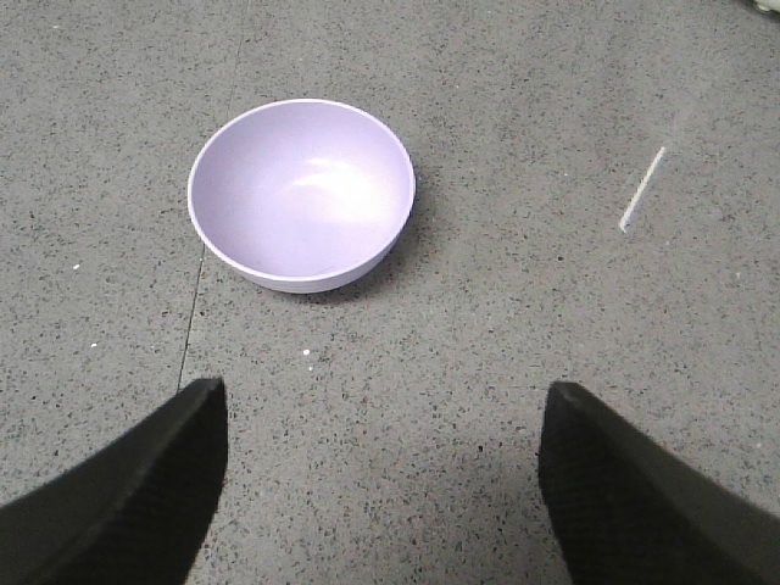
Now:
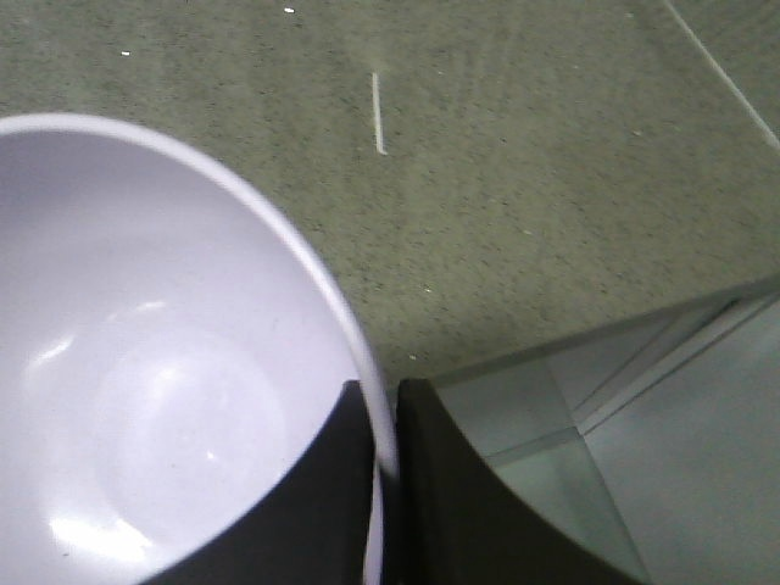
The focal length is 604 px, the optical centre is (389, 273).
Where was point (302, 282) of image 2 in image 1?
moved
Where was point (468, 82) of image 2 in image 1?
out of view
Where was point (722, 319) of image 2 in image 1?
out of view
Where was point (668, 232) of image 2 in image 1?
out of view
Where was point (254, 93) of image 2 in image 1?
[605, 169]
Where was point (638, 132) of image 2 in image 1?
out of view
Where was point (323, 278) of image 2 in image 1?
moved
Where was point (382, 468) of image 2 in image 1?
on the gripper
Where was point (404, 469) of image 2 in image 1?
on the gripper
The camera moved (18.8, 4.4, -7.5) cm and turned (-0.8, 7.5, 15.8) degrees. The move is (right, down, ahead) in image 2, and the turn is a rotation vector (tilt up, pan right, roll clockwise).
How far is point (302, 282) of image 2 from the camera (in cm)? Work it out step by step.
Same point in image 1: it moved, so can't triangulate
Depth by eye ≈ 14.1 cm
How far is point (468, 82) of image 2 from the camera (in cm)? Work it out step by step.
Same point in image 1: out of view, so can't triangulate
Depth by eye ≈ 52.9 cm
